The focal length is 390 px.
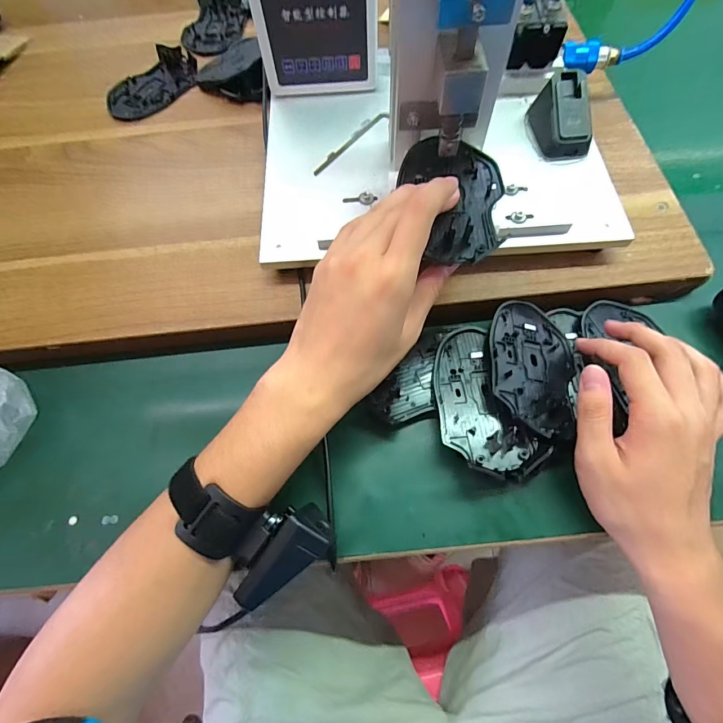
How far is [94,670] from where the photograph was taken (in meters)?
0.215

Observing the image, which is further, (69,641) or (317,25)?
(317,25)

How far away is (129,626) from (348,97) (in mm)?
464

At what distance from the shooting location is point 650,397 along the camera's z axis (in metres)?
0.245

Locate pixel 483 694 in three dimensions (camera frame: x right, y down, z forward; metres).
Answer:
(0.120, 0.328, 0.387)

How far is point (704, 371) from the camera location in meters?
0.262

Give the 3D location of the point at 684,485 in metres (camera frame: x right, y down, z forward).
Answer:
(0.193, 0.074, 0.235)

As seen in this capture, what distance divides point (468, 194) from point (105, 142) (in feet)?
1.302

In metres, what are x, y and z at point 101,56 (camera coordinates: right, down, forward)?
(-0.318, -0.373, 0.479)

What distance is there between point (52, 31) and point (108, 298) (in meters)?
0.452

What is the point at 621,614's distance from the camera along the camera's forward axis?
364mm

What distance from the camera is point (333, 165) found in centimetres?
35.8

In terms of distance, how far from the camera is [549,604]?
39.5 centimetres

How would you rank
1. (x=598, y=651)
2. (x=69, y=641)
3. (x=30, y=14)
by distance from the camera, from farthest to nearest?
(x=30, y=14) > (x=598, y=651) > (x=69, y=641)

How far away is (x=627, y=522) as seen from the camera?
0.247 m

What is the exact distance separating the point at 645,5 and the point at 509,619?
2.786 feet

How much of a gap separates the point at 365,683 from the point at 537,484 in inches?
11.21

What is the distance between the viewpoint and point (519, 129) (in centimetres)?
36.9

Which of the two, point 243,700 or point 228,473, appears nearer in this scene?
point 228,473

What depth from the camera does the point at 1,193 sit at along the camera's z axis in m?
0.400

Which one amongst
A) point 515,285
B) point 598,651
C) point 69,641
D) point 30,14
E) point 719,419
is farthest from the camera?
point 30,14

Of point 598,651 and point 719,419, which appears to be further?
point 598,651

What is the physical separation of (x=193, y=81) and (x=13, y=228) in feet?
0.832
